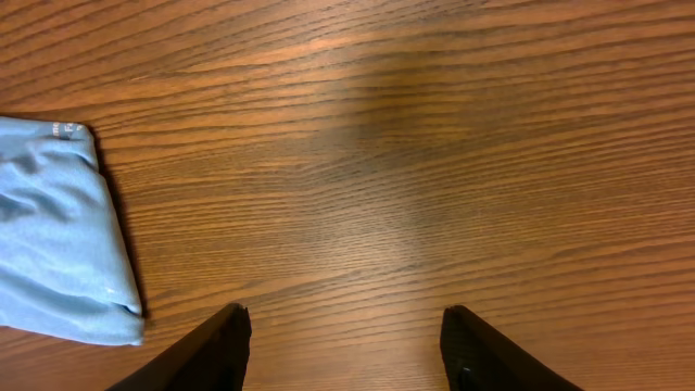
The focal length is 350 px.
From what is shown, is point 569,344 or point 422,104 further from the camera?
point 569,344

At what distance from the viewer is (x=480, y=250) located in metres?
0.25

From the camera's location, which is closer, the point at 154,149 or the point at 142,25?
the point at 142,25

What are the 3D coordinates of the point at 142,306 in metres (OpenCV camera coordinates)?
(-0.176, 0.099, 0.306)

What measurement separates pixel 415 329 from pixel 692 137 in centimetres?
22.3

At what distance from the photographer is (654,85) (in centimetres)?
19.7

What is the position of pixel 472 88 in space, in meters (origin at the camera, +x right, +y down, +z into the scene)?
(0.076, -0.062, 0.206)

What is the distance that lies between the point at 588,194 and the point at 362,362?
0.730 feet

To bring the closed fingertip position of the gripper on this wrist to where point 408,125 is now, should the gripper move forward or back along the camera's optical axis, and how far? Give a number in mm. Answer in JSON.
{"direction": "forward", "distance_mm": 124}

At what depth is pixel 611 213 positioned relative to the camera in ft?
0.76

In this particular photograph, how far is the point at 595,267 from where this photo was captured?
25.0 centimetres

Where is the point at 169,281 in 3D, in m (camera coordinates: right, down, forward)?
(-0.145, 0.073, 0.291)

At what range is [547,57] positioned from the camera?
0.20 meters

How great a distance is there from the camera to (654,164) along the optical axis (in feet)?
0.71

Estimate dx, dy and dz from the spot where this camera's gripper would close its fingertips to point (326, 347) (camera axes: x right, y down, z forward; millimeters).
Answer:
(-16, 99, 213)

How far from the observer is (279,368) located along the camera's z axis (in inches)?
12.79

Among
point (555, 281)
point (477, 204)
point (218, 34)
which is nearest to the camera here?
point (218, 34)

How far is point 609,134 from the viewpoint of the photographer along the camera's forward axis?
0.691 feet

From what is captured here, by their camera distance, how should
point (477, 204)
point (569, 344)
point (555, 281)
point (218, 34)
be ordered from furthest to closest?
point (569, 344) > point (555, 281) > point (477, 204) > point (218, 34)

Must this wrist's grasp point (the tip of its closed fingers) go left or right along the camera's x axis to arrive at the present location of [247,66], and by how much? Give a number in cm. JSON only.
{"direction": "left", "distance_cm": 5.9}

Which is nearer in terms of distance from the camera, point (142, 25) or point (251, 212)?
point (142, 25)

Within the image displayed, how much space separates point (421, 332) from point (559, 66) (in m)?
0.22

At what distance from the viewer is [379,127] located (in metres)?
0.22

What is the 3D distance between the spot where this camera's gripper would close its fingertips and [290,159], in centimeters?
15.6

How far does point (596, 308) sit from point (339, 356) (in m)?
0.21

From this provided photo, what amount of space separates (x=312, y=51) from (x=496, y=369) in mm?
189
